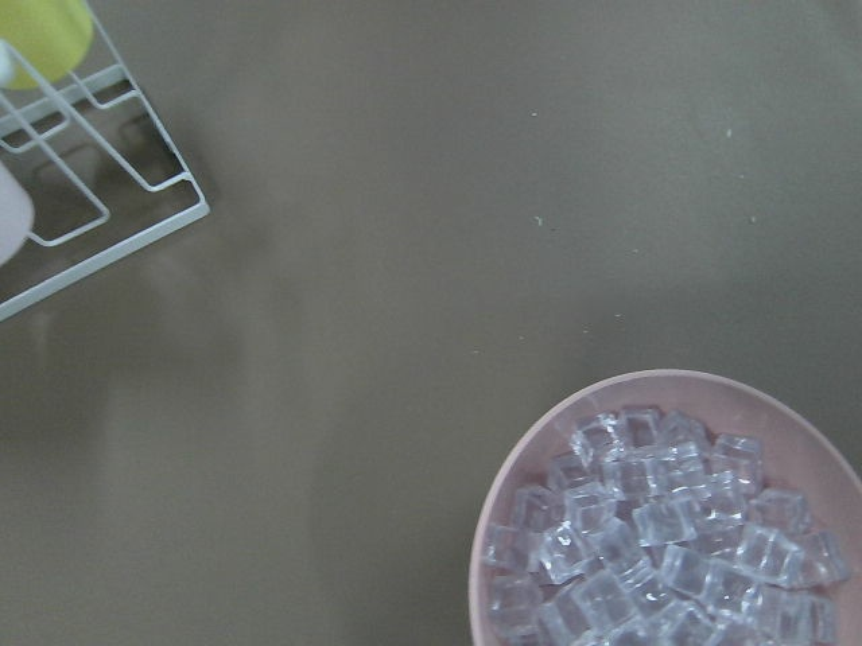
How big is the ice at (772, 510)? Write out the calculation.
True size ≈ 3.1 cm
Edges: (749, 507), (810, 515)
Size in the image = √((810 − 749)² + (515 − 507)²) = 62 px
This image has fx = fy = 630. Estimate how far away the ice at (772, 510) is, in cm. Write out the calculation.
Distance from the camera = focal length × true size / size in the image = 630 × 3.1 / 62 = 31.5 cm
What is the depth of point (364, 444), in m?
0.38
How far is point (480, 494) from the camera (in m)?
0.38
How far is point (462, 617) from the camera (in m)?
0.36
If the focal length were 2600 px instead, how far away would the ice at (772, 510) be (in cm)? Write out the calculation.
Distance from the camera = focal length × true size / size in the image = 2600 × 3.1 / 62 = 130.0 cm
